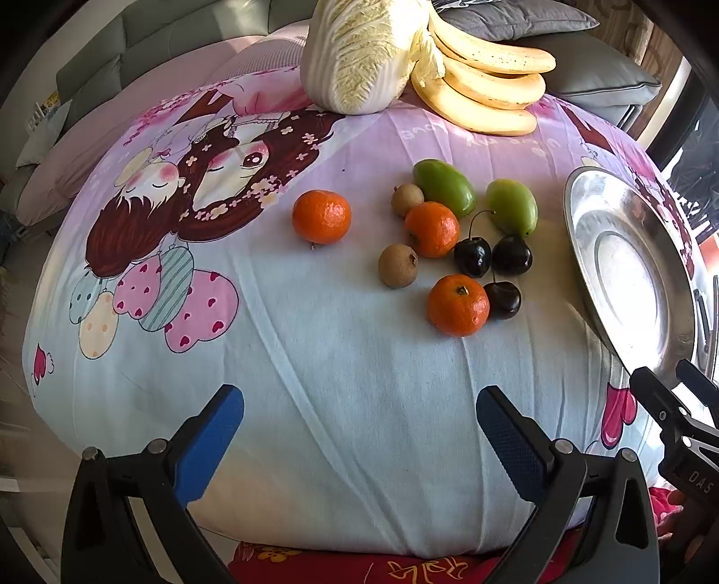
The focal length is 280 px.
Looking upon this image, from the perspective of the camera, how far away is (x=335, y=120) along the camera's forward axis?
23.9 cm

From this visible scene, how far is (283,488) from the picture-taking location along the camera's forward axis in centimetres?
13.3

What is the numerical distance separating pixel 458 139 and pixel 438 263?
153 millimetres

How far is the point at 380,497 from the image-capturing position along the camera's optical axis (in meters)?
0.129

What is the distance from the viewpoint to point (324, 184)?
0.205m

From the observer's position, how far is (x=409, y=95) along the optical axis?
0.248m

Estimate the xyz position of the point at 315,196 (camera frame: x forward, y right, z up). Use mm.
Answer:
(164, -27, 72)

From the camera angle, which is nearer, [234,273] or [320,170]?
[234,273]

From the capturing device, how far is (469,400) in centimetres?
14.7

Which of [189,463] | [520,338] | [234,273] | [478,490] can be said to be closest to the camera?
[189,463]

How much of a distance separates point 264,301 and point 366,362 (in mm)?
77

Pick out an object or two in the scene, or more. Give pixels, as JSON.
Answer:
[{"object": "cabbage", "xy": [359, 54]}]

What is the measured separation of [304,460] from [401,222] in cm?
17.0

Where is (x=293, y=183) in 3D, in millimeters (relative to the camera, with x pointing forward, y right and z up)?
(207, -54, 104)

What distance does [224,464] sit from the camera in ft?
0.450

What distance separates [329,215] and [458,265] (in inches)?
3.51

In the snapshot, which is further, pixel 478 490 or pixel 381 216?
pixel 381 216

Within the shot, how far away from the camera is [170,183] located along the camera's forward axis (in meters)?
0.218
